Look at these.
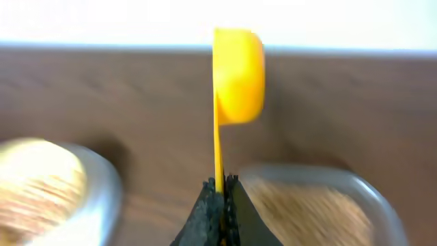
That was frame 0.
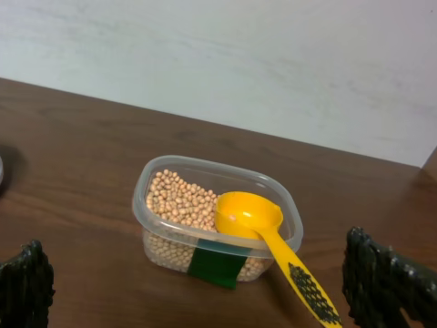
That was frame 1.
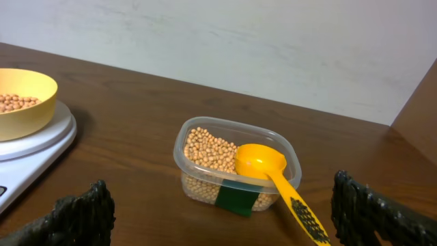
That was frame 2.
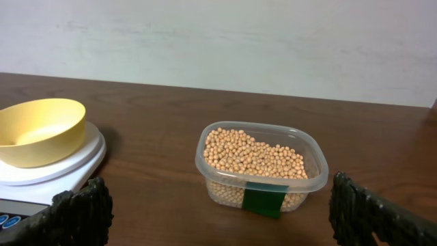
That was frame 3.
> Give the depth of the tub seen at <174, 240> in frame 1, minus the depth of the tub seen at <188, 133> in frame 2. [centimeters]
-6.1
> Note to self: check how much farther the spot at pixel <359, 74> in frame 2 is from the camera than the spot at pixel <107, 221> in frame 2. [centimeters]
50.1
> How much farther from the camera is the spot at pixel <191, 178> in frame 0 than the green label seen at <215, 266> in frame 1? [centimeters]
6.0
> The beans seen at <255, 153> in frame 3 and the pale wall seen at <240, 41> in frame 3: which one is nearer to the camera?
beans
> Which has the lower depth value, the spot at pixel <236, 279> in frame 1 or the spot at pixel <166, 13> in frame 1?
spot at pixel <236, 279> in frame 1
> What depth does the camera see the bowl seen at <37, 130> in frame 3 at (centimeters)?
32.7
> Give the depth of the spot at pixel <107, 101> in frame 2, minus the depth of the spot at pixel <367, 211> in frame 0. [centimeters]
20.4
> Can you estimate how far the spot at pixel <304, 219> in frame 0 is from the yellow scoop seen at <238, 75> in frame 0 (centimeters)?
20.3
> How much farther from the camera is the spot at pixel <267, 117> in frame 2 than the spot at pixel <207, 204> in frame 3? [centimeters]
24.4
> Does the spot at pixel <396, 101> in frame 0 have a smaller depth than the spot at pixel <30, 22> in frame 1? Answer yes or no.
Yes.
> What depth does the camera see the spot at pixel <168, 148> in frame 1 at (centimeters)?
48.3
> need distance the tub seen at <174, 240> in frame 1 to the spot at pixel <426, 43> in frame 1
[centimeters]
61.1
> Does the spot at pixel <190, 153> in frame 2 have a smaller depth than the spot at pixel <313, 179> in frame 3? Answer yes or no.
No.
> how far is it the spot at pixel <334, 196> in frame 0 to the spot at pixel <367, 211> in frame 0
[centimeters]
3.4
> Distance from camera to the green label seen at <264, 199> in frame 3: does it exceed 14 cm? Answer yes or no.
Yes.
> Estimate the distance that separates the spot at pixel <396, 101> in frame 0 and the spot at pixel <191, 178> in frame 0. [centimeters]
38.0
